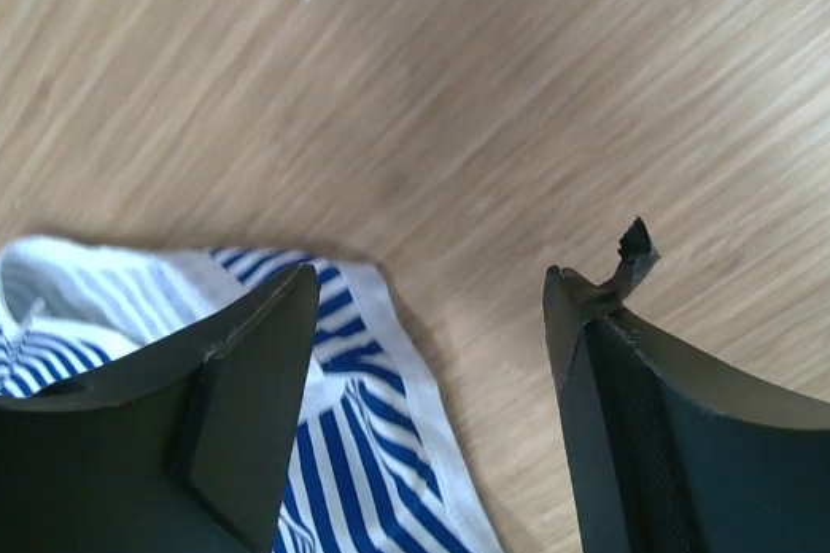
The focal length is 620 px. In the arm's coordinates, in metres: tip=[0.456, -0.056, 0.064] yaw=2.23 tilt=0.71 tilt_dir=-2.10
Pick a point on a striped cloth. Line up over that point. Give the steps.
Striped cloth: at (382, 510)
Going straight down, the gripper lands at: (474, 235)
Error right in the image ≈ -0.030 m
Error up in the image ≈ -0.102 m
Image right, in the arm's axes = (cos(yaw), sin(yaw)) = (cos(2.23), sin(2.23)) = (-0.612, 0.790)
Image up, in the arm's axes = (-sin(yaw), cos(yaw)) = (-0.790, -0.612)
Move = error right × image right + error up × image up = -0.030 × (-0.612, 0.790) + (-0.102) × (-0.790, -0.612) = (0.099, 0.039) m
Target = tip + move = (0.456, -0.056) + (0.099, 0.039) = (0.555, -0.017) m
Distance to move = √(0.099² + 0.039²) = 0.106 m
Lined up already (within 0.02 m)? 0.106 ≥ 0.02, so no
